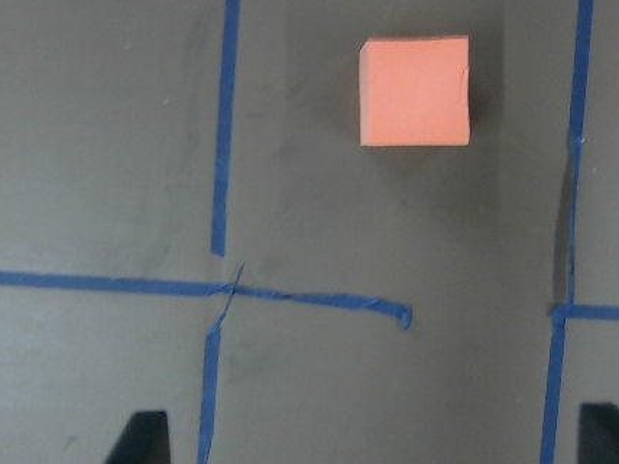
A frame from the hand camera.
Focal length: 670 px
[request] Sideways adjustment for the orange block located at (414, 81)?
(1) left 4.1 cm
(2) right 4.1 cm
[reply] (2) right 4.1 cm
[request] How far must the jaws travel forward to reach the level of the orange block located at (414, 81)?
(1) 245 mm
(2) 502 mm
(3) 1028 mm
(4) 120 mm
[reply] (1) 245 mm
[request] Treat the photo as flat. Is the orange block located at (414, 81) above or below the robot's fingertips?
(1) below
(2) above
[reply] (2) above
